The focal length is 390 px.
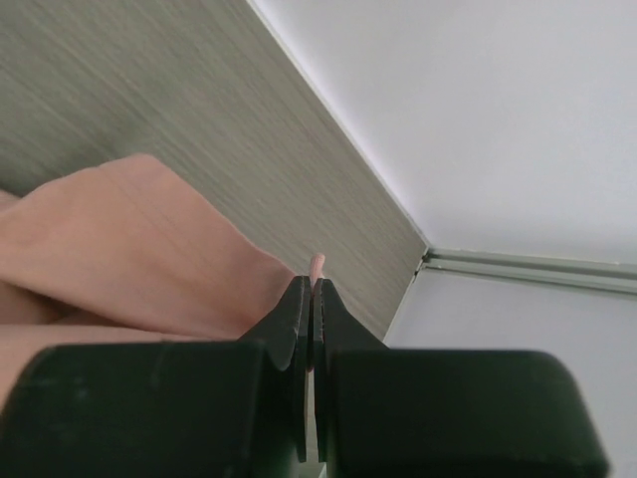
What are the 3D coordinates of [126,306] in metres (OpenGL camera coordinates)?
(-0.090, -0.032, -0.181)

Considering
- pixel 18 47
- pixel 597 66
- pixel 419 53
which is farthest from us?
pixel 419 53

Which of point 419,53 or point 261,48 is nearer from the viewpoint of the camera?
point 419,53

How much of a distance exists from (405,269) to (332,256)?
14.8cm

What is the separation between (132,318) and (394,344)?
1.452ft

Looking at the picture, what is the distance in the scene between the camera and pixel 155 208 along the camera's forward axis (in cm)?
18.7

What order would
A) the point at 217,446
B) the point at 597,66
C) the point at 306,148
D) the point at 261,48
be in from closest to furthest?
the point at 217,446, the point at 597,66, the point at 261,48, the point at 306,148

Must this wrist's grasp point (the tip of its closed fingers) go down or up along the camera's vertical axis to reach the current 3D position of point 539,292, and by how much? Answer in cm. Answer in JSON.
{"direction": "down", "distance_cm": 5.2}

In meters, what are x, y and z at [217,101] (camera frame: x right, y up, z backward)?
(-0.093, 0.125, -0.353)

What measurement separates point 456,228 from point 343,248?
0.184 metres

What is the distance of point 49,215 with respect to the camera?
0.578ft

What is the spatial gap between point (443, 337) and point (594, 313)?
0.604 feet

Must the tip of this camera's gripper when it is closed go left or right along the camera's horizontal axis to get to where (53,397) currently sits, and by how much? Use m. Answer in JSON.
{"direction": "left", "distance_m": 0.019}

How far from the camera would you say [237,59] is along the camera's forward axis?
1.195 ft

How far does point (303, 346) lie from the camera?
0.082 metres

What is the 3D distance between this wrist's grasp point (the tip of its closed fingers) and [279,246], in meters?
0.262

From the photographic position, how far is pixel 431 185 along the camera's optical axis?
499mm

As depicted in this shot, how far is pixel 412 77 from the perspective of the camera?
374 mm

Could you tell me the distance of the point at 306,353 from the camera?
0.264 ft

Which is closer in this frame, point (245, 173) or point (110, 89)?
point (110, 89)

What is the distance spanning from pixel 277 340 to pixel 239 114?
324 millimetres

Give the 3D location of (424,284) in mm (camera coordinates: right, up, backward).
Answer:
(162, -71, -605)

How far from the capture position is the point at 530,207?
444 mm

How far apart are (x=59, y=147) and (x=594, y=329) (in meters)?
0.554

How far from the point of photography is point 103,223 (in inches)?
7.13

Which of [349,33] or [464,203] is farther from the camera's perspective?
[464,203]

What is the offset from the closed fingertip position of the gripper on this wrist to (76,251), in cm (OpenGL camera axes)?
(-11.0, 1.2, -2.9)
